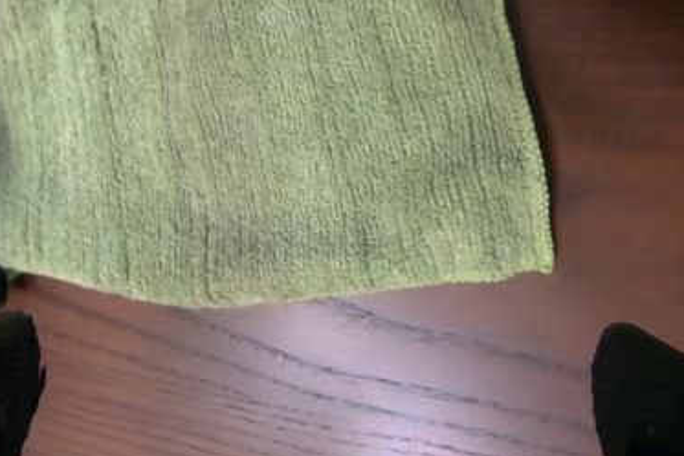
On which side, left or right, of the fingers is the cloth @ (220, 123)? left
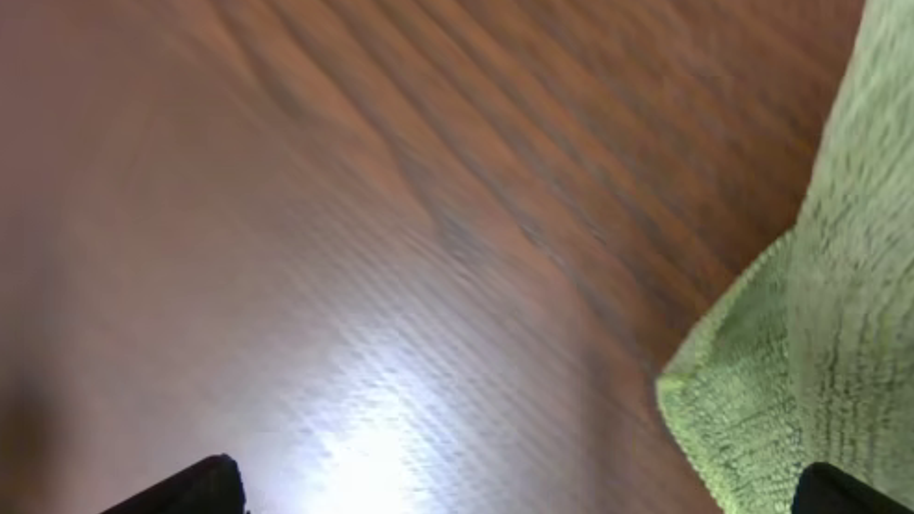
On which side, left or right, of the fingers is the cloth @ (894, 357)? right
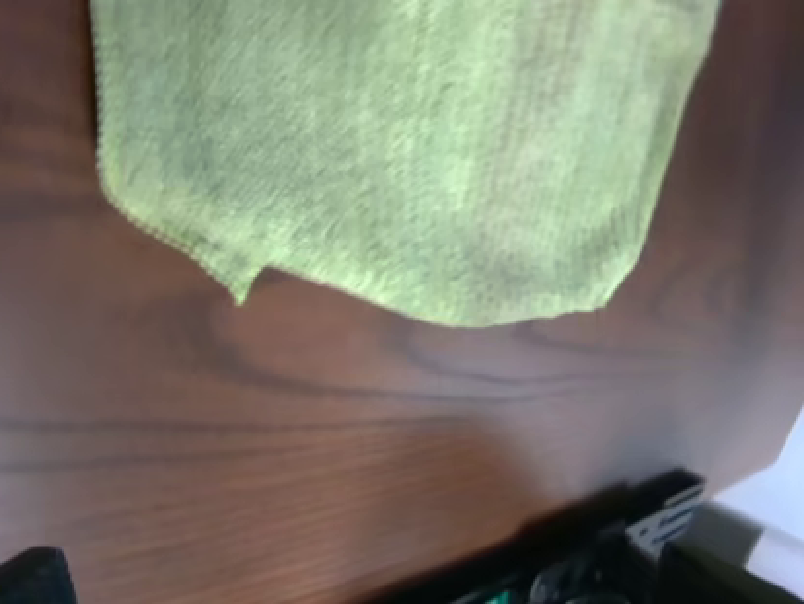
On which side, left or right, of the fingers is the cloth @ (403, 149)? right
